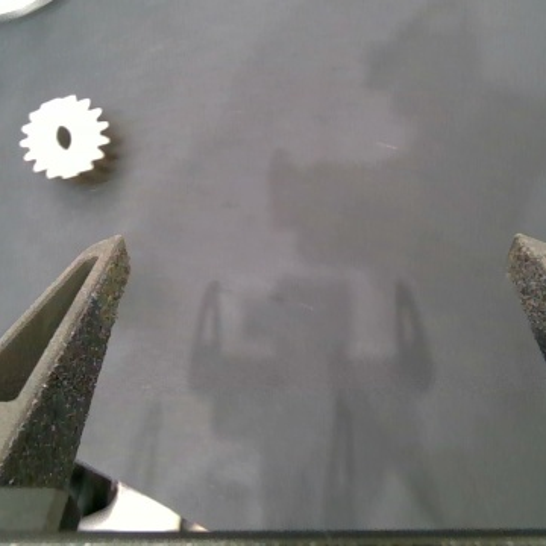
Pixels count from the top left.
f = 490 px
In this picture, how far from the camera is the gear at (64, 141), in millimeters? 262 millimeters
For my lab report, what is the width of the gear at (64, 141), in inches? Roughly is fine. 2 inches
